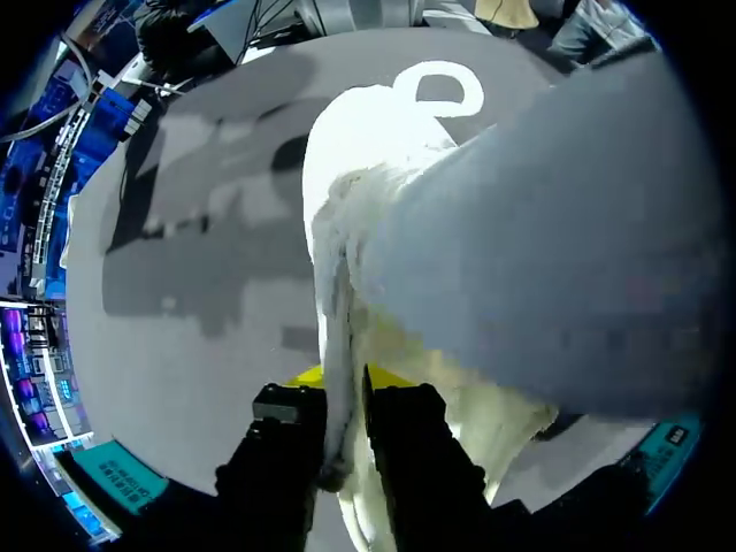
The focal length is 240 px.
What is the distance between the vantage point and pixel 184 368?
0.589 ft

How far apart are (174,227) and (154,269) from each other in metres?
0.054

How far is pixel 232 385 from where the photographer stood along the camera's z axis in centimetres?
17.1

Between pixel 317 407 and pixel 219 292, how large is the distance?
0.494 ft

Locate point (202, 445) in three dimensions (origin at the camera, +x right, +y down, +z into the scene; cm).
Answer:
(-17.0, 18.3, 17.2)

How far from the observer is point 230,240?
0.181 meters

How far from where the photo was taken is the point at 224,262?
180mm

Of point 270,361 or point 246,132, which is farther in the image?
point 246,132

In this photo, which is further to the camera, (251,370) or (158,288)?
(158,288)

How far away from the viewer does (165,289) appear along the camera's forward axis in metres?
0.189

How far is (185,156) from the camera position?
201 mm

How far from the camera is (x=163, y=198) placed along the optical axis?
0.659 feet

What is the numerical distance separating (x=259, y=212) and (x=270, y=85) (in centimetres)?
15.9

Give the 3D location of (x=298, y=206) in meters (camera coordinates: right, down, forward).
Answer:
(-0.047, -0.052, 0.175)

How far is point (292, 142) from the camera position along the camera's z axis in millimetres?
181

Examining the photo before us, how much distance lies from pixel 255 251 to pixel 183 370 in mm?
147

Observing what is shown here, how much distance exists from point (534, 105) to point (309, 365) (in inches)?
12.66

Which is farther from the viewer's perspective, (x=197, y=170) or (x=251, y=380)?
(x=197, y=170)

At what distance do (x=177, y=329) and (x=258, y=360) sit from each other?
10.0cm

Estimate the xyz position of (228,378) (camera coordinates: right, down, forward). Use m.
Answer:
(-0.113, 0.088, 0.172)

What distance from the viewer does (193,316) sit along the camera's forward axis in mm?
181
